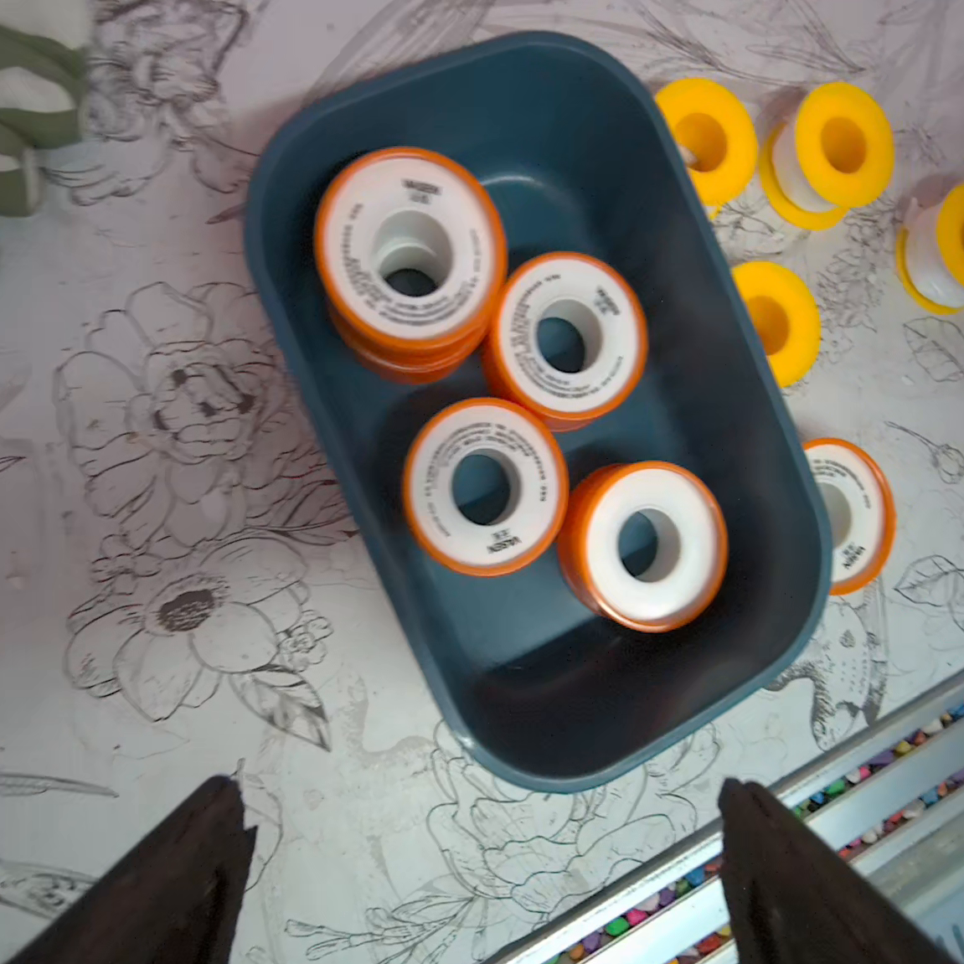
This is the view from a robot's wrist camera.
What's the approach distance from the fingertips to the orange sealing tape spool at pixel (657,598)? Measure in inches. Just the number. 5.5
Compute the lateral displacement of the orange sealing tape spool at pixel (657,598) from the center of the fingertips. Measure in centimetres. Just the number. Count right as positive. +7.3
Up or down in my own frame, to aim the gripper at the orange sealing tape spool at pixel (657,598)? down
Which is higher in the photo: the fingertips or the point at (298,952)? the fingertips
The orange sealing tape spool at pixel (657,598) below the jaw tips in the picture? no
